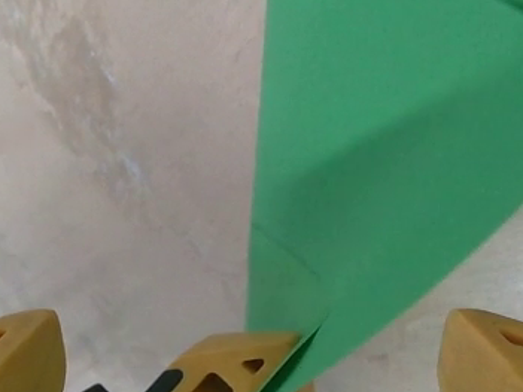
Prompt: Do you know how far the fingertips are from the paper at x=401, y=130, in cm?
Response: roughly 6.7 cm

